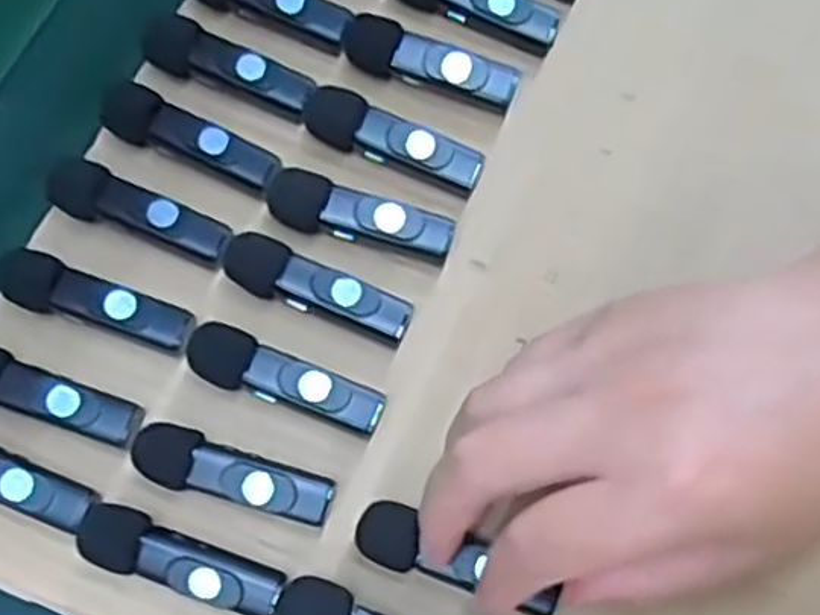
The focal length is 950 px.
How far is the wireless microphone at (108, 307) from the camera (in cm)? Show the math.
Opposite edges: (1, 265), (187, 341)
Actual size across the line of sight ≈ 6.6 cm
Size in the image = sqrt((187 - 1)^2 + (341 - 265)^2) = 201 px
Distance from the camera = focal length * actual size / size in the image = 950 * 6.6 / 201 = 31.2 cm
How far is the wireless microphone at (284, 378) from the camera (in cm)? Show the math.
Opposite edges: (188, 341), (377, 424)
Actual size across the line of sight ≈ 6.8 cm
Size in the image = sqrt((377 - 188)^2 + (424 - 341)^2) = 206 px
Distance from the camera = focal length * actual size / size in the image = 950 * 6.8 / 206 = 31.4 cm
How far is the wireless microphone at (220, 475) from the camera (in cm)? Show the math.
Opposite edges: (131, 446), (331, 499)
Actual size across the line of sight ≈ 6.6 cm
Size in the image = sqrt((331 - 131)^2 + (499 - 446)^2) = 207 px
Distance from the camera = focal length * actual size / size in the image = 950 * 6.6 / 207 = 30.3 cm
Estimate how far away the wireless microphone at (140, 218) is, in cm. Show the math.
Opposite edges: (49, 177), (227, 245)
Actual size across the line of sight ≈ 6.5 cm
Size in the image = sqrt((227 - 49)^2 + (245 - 177)^2) = 191 px
Distance from the camera = focal length * actual size / size in the image = 950 * 6.5 / 191 = 32.3 cm
